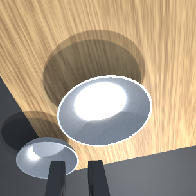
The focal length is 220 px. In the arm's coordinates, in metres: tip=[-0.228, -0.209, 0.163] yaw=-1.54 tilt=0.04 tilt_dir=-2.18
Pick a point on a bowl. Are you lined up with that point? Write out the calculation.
Bowl: at (104, 110)
Where the gripper would land: (67, 24)
Error right in the image ≈ 0.059 m
Error up in the image ≈ -0.150 m
Image right, in the arm's axes = (cos(yaw), sin(yaw)) = (cos(-1.54), sin(-1.54)) = (0.031, -1.000)
Image up, in the arm's axes = (-sin(yaw), cos(yaw)) = (1.000, 0.031)
Move = error right * image right + error up * image up = 0.059 * (0.031, -1.000) + (-0.150) * (1.000, 0.031) = (-0.148, -0.064) m
Target = tip + move = (-0.228, -0.209) + (-0.148, -0.064) = (-0.376, -0.273) m
Distance to move = sqrt((-0.148)^2 + (-0.064)^2) = 0.161 m
Lined up (within 0.02 m)? 0.161 >= 0.02, so no
